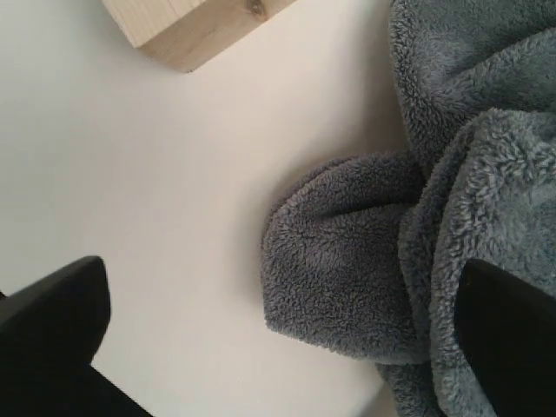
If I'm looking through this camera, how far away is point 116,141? 0.256 m.
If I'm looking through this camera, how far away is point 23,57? 0.252 m.
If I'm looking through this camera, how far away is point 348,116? 0.249 m.
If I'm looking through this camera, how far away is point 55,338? 0.095 m.
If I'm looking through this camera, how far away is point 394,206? 0.213 m.
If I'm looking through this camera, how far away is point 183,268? 0.265 m.
